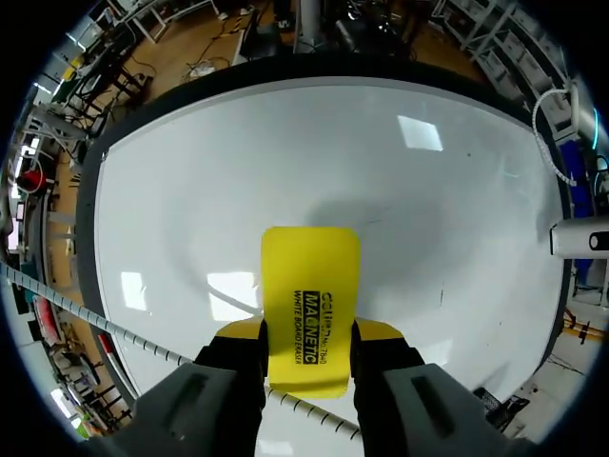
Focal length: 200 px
Camera distance of point [275, 317]? Reply in plain English. From where the picture was taken, point [275, 317] is about 9.1 centimetres away.
Would point [224, 179] be more than 9.4 centimetres from the camera in this shot? Write 1 for yes and 0 for no. 1
How far from the camera would you say point [175, 197] is? Reply in plain English. The distance from the camera to point [175, 197] is 16.9 centimetres.
How far from the camera would you say point [408, 177] is? Reply in plain English. The distance from the camera to point [408, 177] is 16.3 centimetres.
What is the distance between the camera and point [348, 153]? Reply in plain English. The depth of point [348, 153] is 16.6 centimetres.
How far is point [447, 162] to point [275, 317]? Reply in plain English. Going straight from point [447, 162] to point [275, 317] covers 20.9 centimetres.
Give me the direct distance from point [408, 177] to point [218, 278]. Reply in plain English. The vector from point [408, 177] to point [218, 278] has a length of 19.6 centimetres.
